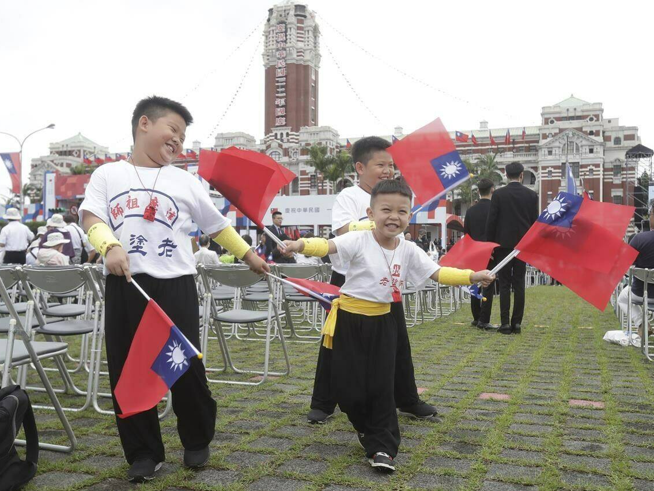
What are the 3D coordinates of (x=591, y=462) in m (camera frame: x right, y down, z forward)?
(1.40, 1.15, 2.90)

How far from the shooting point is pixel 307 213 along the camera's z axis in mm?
22842

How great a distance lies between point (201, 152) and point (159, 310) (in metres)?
1.03

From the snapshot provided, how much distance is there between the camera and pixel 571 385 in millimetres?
4630

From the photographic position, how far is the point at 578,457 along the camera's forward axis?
297 centimetres

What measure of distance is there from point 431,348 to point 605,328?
334 centimetres

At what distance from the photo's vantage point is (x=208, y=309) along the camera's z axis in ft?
16.6

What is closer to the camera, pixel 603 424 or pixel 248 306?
pixel 603 424

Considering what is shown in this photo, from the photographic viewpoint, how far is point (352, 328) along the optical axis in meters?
3.14

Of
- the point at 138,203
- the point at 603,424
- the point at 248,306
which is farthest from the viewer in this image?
the point at 248,306

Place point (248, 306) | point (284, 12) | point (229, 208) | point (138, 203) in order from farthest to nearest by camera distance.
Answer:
point (284, 12) → point (248, 306) → point (229, 208) → point (138, 203)

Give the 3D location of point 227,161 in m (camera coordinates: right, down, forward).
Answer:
(-0.58, -0.49, 3.25)

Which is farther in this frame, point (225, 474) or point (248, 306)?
point (248, 306)

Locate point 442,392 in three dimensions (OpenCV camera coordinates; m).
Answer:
(0.93, 1.18, 4.43)

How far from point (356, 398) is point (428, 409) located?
890mm

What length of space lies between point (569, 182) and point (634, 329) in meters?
8.06

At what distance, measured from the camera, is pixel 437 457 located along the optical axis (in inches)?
119

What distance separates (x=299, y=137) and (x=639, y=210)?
4079cm

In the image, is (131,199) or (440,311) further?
(440,311)

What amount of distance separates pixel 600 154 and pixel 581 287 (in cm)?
6119

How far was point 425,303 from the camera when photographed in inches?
426

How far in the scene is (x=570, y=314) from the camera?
9817 mm

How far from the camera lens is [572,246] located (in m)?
3.23
